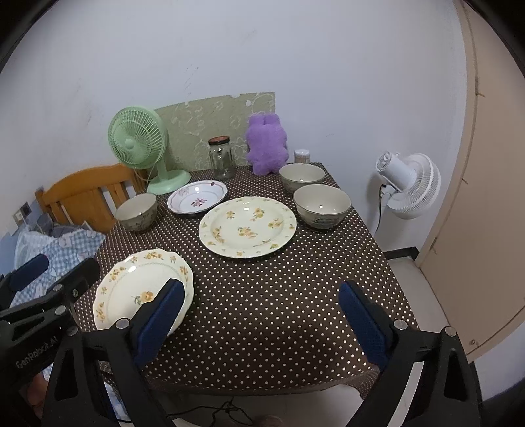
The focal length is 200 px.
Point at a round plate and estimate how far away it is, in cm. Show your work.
Location: (247, 226)
Endpoints: (199, 227), (296, 227)
Size in pixels = 296 - 199 = 97 px
Physical size ≈ 20.4 cm
Distance from the camera = focal length × physical size / size in pixels = 200 × 20.4 / 97 = 42.1 cm
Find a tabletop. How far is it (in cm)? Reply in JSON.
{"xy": [262, 312], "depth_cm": 29.6}
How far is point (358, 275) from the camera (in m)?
0.33
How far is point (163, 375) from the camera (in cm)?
20.7
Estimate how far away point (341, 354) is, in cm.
22.6
